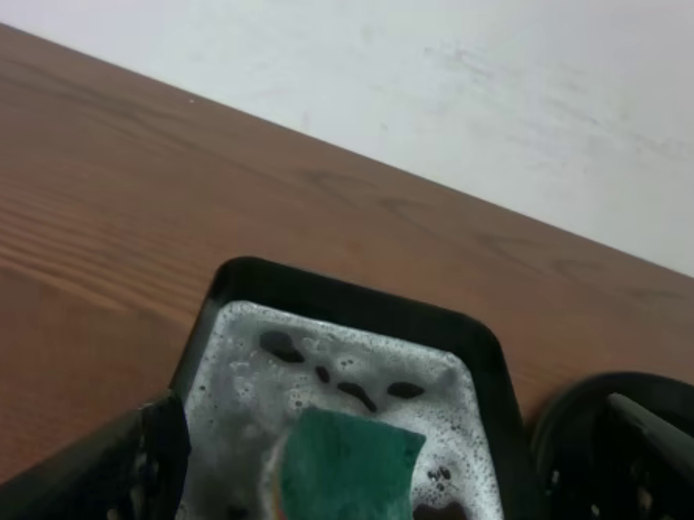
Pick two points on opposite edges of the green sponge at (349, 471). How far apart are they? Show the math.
Actual span: about 6.2 cm
Edge pixels: (283, 461), (410, 482)
Span in pixels = sqrt((410 - 283)^2 + (482 - 461)^2) = 129 px
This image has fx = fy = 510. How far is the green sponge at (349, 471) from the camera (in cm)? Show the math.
Depth = focal length * actual span / span in pixels = 510 * 6.2 / 129 = 24.5 cm
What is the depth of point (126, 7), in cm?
53.7
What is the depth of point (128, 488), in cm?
7.7
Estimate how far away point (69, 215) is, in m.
0.345
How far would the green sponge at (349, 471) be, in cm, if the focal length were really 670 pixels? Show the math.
Depth = focal length * actual span / span in pixels = 670 * 6.2 / 129 = 32.2 cm
